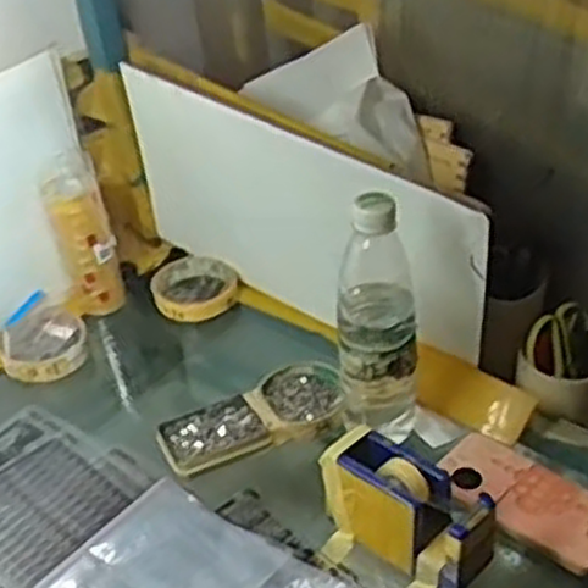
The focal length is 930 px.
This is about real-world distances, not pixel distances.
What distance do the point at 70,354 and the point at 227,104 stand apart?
284 millimetres

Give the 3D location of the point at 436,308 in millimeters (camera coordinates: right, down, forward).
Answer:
(128, 13, 836)

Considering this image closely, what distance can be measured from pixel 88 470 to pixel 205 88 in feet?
1.251

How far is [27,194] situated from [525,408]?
1.768ft

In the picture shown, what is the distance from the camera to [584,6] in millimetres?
765

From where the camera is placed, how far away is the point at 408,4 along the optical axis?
0.911m

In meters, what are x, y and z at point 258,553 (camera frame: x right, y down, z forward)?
(-0.029, 0.204, 0.722)

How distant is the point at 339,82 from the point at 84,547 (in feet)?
1.647

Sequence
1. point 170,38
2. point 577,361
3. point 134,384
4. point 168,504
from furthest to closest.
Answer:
1. point 170,38
2. point 134,384
3. point 577,361
4. point 168,504

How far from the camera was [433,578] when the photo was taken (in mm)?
671

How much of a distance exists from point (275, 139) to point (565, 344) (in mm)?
326

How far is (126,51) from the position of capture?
0.989 meters

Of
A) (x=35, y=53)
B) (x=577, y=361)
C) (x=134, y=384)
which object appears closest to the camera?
(x=577, y=361)

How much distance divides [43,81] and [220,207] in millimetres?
198

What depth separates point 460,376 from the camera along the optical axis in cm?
86.0

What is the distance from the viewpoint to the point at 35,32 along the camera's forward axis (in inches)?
37.72

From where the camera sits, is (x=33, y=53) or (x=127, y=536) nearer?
(x=127, y=536)

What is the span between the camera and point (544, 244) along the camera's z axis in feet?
3.018

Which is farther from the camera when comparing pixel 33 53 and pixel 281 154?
pixel 33 53

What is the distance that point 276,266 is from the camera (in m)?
1.007

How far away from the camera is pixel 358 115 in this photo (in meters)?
0.884

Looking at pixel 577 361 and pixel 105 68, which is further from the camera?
pixel 105 68

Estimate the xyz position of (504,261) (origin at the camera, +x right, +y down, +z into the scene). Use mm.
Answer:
(201, -31, 889)
